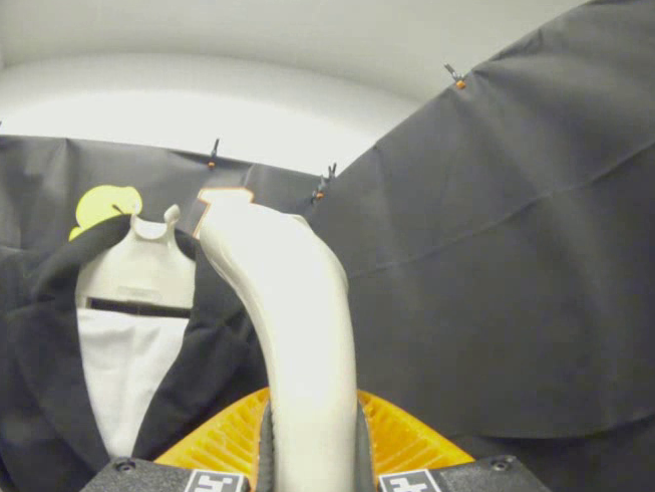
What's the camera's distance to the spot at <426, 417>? Its depth is about 0.425 metres.
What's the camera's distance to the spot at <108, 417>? Its depth is about 0.198 metres.
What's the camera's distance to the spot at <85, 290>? Its depth is about 0.256 metres.
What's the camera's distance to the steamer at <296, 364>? Its depth is about 0.108 metres.
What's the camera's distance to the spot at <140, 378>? Its depth is about 0.233 metres.
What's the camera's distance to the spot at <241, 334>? Its depth is about 0.284 metres.
